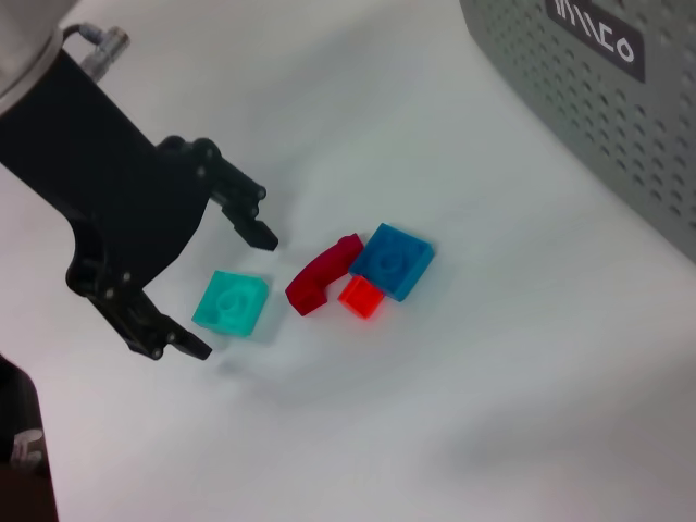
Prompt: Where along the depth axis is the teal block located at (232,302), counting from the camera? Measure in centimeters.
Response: 35.6 cm

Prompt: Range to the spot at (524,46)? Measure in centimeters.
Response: 30.4 cm

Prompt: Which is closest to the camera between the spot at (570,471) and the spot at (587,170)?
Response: the spot at (570,471)

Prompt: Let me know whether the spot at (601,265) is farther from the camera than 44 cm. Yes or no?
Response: no

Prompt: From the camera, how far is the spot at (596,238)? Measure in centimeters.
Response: 30.8 cm

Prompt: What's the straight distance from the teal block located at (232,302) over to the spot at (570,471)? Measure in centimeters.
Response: 18.8 cm

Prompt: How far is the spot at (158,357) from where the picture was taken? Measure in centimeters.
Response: 30.7 cm

